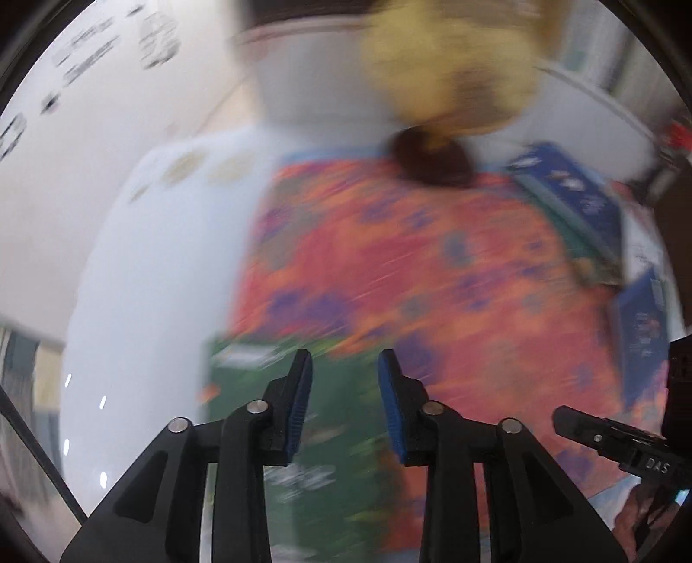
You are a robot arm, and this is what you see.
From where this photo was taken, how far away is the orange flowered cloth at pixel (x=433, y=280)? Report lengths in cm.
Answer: 25.3
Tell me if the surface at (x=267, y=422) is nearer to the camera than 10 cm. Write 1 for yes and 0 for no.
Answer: 1
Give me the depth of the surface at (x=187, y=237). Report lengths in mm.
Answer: 306
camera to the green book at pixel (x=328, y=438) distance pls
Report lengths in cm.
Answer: 20.1
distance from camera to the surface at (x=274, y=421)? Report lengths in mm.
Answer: 77
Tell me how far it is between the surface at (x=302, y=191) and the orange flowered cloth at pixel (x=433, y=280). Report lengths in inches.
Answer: 7.3
